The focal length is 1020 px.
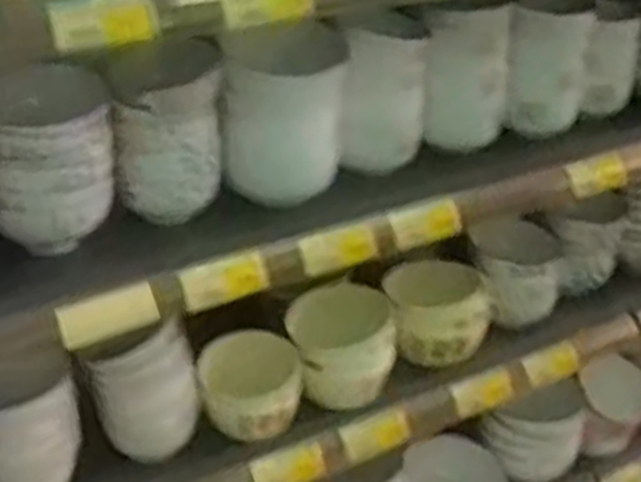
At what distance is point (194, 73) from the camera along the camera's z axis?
98.8cm

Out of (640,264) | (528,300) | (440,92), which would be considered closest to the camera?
(440,92)

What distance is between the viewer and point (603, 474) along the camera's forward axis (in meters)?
1.637

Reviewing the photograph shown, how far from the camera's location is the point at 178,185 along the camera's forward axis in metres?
1.015

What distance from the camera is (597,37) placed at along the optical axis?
1.258 meters

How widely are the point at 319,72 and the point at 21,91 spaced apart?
307 mm

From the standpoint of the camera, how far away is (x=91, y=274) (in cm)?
111.3

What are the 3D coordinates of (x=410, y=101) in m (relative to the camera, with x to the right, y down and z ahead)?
(0.103, -0.160, 1.163)

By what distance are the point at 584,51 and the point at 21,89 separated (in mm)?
686

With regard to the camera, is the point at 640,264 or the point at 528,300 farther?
the point at 640,264

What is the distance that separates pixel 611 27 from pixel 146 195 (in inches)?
25.17

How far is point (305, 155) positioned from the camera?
1106 mm

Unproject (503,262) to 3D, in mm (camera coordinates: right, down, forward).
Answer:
(248, 29, 1401)

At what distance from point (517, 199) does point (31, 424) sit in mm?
710

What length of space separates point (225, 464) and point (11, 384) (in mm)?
316

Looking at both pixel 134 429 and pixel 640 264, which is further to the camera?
pixel 640 264

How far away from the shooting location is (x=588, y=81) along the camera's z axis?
1279mm

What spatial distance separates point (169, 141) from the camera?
994 mm

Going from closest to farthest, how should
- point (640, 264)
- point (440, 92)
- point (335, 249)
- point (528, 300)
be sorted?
point (335, 249)
point (440, 92)
point (528, 300)
point (640, 264)

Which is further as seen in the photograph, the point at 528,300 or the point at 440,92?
the point at 528,300

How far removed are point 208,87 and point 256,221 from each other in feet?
0.768

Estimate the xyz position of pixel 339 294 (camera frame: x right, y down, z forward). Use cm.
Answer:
(2.2, 6.2, 120.5)

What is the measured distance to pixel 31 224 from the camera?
0.930m
